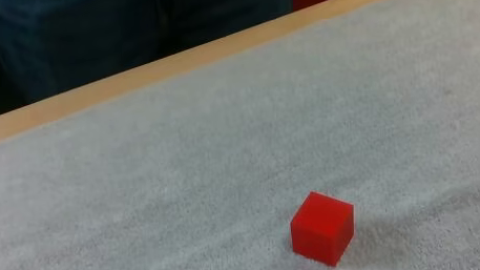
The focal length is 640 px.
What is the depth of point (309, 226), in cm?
50.8
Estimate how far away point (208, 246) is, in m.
0.548
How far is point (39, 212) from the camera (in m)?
0.584
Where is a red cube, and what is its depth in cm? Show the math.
Location: (322, 225)
Endpoints: (311, 259), (332, 198)
Apparent size = √((332 - 311)² + (259 - 198)²) = 65 px
True size ≈ 5.3 cm
Depth = focal length · true size / apparent size = 640 · 5.3 / 65 = 52.2 cm
